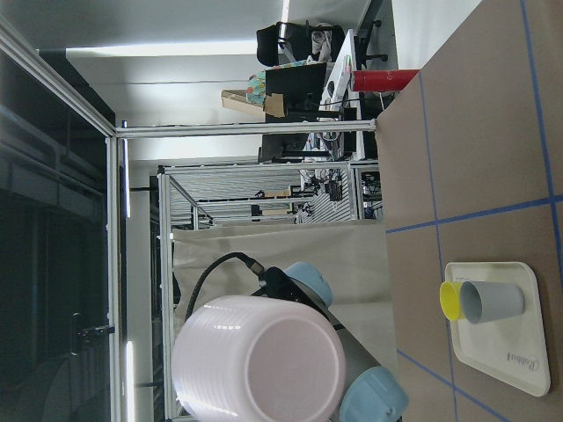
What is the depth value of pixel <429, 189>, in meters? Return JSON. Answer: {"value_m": 1.05}
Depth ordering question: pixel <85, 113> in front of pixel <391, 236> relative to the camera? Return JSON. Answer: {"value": true}
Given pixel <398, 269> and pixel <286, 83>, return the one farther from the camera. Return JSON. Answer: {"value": "pixel <286, 83>"}
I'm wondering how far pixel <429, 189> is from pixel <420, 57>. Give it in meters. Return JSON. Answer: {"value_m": 0.49}
